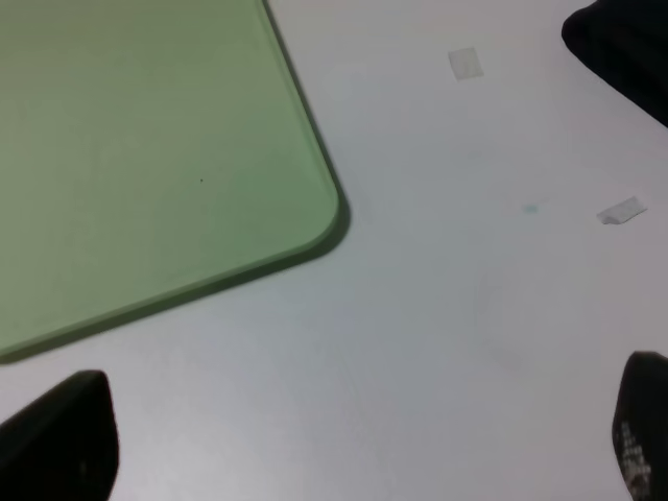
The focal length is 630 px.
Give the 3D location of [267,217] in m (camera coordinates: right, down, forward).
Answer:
(-0.043, -0.020, 0.423)

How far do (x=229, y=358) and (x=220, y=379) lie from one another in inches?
0.52

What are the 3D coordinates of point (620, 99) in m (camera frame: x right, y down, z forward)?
(0.194, -0.099, 0.432)

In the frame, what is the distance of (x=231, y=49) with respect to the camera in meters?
0.506

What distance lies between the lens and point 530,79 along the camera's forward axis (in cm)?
45.2

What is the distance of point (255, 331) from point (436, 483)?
5.34 inches

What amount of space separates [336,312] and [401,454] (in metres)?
0.091

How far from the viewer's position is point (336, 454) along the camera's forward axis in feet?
1.130

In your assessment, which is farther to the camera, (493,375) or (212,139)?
(212,139)

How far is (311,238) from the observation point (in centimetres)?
40.3

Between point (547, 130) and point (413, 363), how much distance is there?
18.6cm

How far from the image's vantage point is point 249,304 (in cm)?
39.6

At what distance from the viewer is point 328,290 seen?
1.290 ft

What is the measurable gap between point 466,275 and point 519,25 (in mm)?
213

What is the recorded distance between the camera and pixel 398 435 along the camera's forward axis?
34.5 centimetres

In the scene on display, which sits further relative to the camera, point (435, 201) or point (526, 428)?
point (435, 201)

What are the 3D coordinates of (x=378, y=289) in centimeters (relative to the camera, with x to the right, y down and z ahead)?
(2.8, 2.6, 38.9)

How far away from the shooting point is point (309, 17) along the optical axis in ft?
1.694

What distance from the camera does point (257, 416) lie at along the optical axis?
0.361 meters

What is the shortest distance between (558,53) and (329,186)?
19.5 cm

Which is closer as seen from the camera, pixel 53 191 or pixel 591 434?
pixel 591 434
